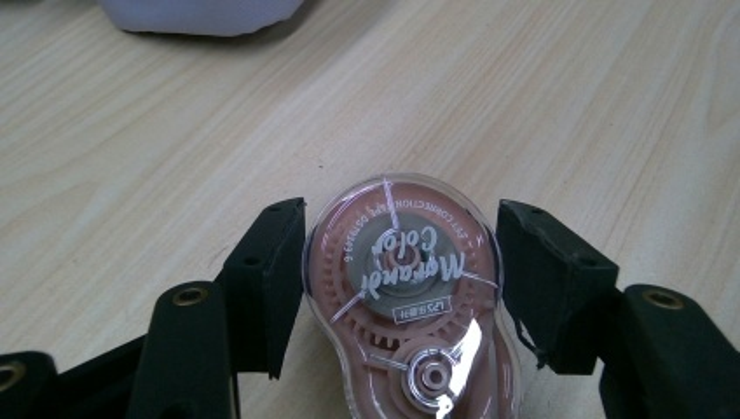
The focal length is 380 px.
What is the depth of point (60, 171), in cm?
14.4
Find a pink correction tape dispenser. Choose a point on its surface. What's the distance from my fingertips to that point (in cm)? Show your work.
Where the fingertips would meet: at (402, 234), depth ≈ 11.4 cm
Pink correction tape dispenser: at (402, 266), depth ≈ 8.3 cm
Ahead = object depth - fingertip depth = 8.3 - 11.4 = -3.1 cm
Right of the fingertips ≈ -0.3 cm
Down from the fingertips ≈ 0.5 cm
Total distance = sqrt(ahead^2 + right^2 + down^2) = sqrt((-3.1)^2 + (-0.3)^2 + 0.5^2) = 3.2 cm
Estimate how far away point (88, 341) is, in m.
0.116
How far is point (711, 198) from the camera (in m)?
0.137
